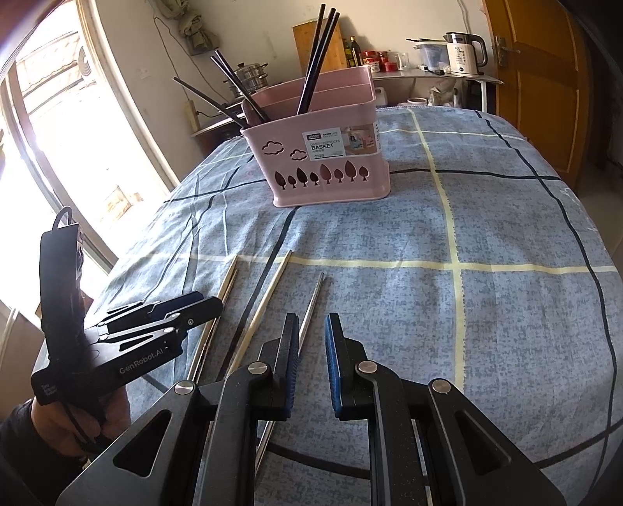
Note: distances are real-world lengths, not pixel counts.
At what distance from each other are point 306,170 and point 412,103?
1391 millimetres

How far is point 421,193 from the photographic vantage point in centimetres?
23.8

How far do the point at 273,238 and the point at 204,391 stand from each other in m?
0.201

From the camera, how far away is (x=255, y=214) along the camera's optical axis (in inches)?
11.53

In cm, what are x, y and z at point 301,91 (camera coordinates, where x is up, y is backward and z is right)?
(22.0, -25.4, -1.2)

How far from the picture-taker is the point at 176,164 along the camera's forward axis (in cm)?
127.0

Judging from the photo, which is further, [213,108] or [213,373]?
[213,108]

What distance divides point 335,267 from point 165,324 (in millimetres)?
144

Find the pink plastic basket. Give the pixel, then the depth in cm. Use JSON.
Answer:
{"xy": [331, 171], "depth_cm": 24.9}

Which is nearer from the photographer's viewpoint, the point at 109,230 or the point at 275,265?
the point at 275,265

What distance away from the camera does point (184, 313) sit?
0.545 feet

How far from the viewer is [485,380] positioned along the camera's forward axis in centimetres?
10.7

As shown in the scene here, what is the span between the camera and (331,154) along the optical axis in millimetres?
231

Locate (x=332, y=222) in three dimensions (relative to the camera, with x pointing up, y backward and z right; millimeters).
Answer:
(40, -246, 23)

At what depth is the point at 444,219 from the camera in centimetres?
20.1

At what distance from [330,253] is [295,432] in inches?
6.05

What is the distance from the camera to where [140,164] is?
4.027 ft

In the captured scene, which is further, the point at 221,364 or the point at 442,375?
the point at 221,364
